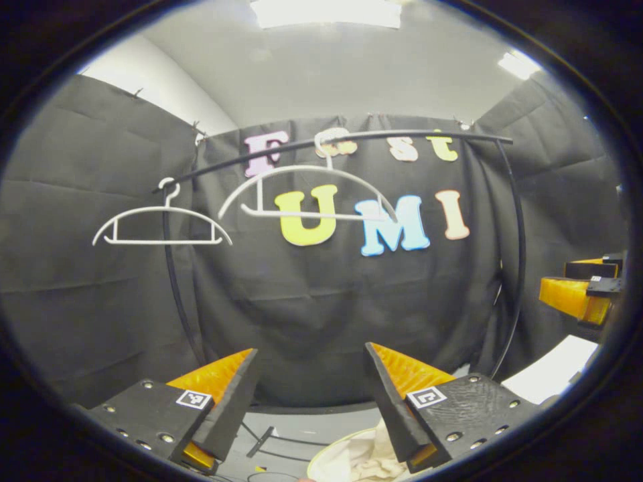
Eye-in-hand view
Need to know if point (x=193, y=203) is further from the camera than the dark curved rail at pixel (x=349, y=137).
yes
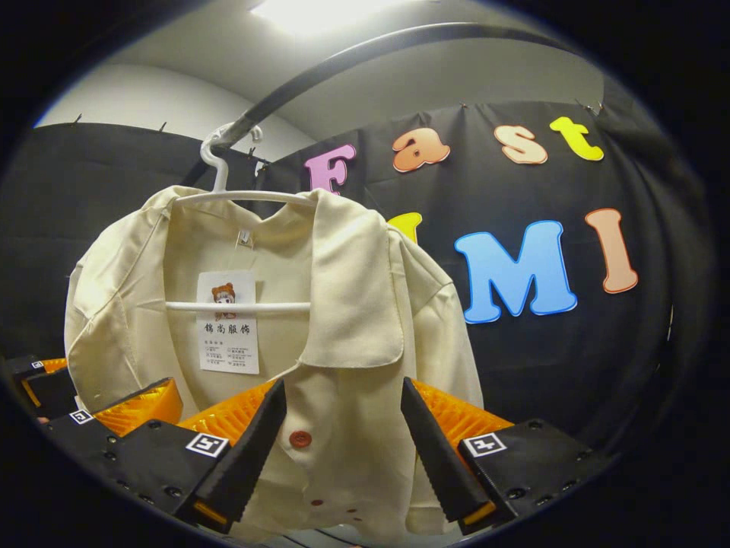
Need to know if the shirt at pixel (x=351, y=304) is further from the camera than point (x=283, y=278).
no
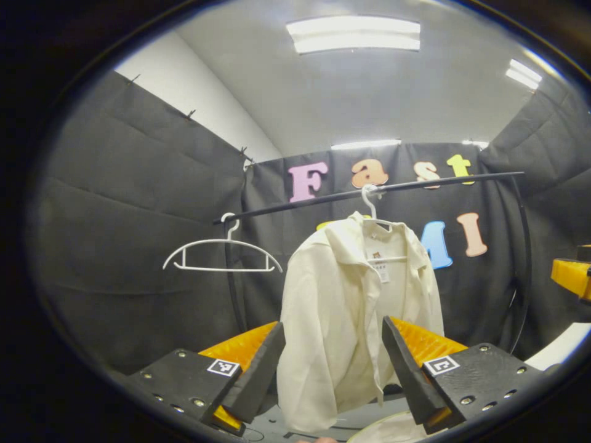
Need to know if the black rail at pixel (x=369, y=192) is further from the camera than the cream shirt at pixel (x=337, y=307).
yes
